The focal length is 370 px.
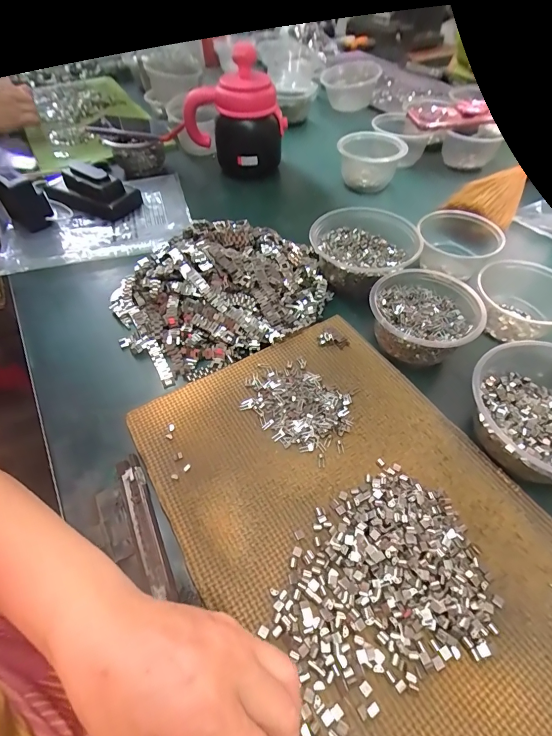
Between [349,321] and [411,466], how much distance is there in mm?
190

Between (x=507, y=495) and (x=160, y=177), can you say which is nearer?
(x=507, y=495)

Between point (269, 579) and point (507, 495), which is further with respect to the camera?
point (507, 495)

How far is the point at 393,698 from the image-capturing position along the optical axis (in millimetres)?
236

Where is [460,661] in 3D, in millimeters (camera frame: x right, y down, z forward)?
(122, 193, 247)

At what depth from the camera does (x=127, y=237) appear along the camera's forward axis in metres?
0.57

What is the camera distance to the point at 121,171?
2.143 ft

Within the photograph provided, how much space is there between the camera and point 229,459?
33.5cm

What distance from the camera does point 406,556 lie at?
0.28 meters

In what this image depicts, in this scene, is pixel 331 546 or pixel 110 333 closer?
pixel 331 546

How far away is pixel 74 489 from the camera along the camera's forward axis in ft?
1.07

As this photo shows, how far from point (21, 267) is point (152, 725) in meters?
0.54

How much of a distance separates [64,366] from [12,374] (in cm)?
100.1

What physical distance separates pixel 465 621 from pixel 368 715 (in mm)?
86

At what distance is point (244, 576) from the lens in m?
0.28

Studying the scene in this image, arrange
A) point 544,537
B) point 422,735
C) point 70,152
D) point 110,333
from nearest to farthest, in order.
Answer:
point 422,735 < point 544,537 < point 110,333 < point 70,152

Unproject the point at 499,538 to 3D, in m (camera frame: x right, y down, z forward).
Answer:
(0.179, 0.136, 0.299)

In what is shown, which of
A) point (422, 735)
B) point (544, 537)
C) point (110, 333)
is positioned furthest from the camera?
point (110, 333)

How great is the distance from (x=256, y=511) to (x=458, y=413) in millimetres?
259

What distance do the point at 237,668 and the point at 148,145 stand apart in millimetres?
747

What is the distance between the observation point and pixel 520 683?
240 mm

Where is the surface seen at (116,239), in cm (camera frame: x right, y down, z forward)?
(-24.1, -19.4, 56.6)

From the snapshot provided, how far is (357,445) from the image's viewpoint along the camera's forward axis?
346mm
